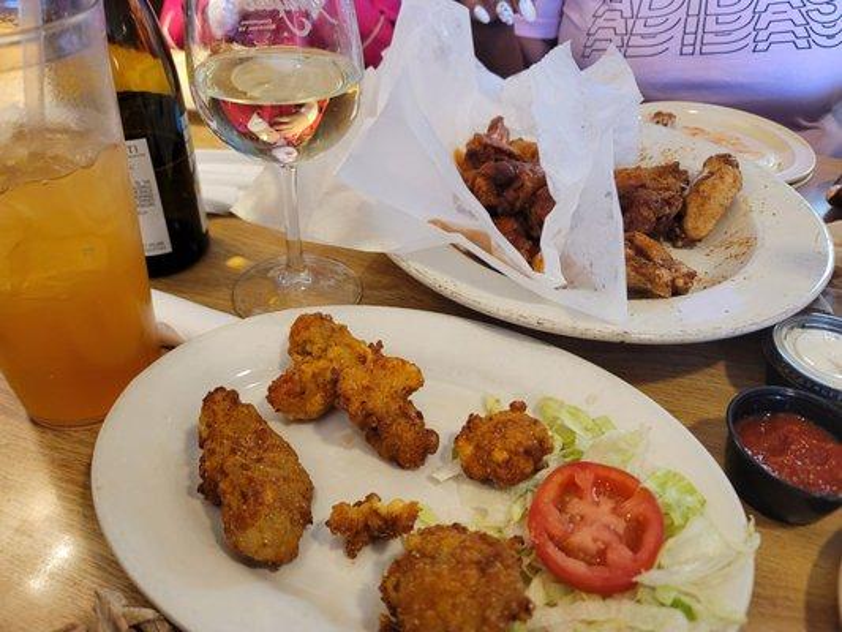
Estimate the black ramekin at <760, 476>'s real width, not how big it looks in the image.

6.1 cm

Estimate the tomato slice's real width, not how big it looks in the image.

5.6 cm

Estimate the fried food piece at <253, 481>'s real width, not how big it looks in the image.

4.2 cm

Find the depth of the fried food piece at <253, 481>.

47.7 cm

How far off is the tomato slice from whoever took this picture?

46.8 cm

